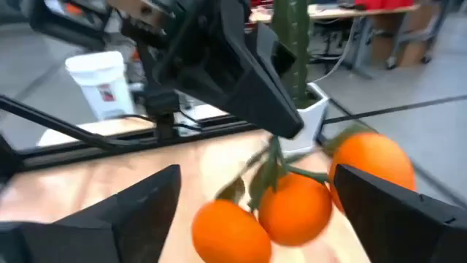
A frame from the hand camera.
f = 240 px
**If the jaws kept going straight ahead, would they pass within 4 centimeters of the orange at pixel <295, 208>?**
Yep.

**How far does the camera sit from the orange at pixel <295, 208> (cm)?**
11.7 centimeters.

